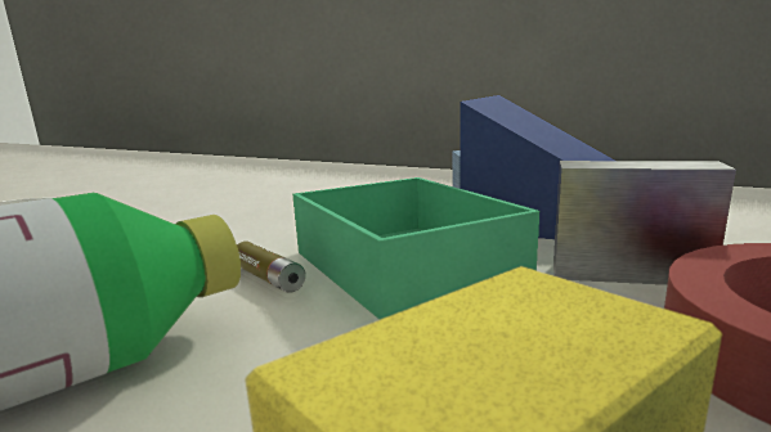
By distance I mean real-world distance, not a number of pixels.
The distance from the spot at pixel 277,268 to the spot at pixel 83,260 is 9.5 centimetres.
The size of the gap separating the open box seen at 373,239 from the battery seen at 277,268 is 1.3 centimetres.
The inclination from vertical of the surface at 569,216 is 0°.
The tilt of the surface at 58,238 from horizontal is 43°.
